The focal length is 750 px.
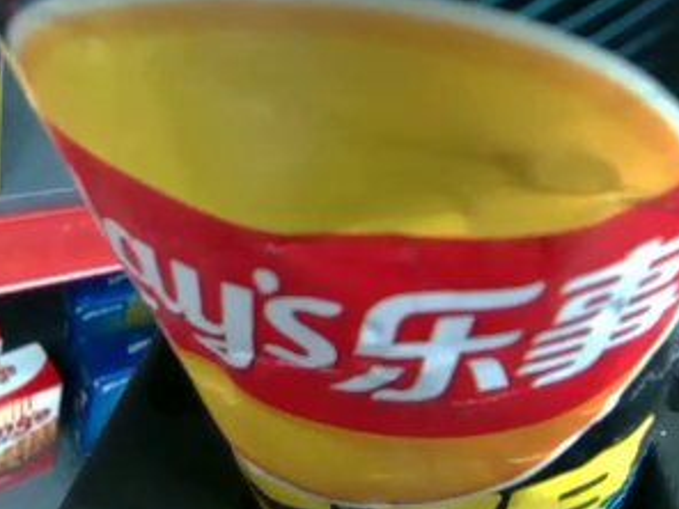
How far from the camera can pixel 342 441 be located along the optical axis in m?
0.063

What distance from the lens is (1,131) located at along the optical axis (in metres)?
0.355

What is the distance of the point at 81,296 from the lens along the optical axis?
0.656 m

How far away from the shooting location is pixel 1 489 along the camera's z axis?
65.3 cm

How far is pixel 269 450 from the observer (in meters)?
0.068

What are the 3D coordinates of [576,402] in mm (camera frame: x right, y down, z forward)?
(19, 12, 60)

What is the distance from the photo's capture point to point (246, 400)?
0.205 feet

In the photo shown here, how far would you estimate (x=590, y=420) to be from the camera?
6.3 centimetres

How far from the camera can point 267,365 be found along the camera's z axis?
57 millimetres

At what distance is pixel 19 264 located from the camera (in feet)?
1.226
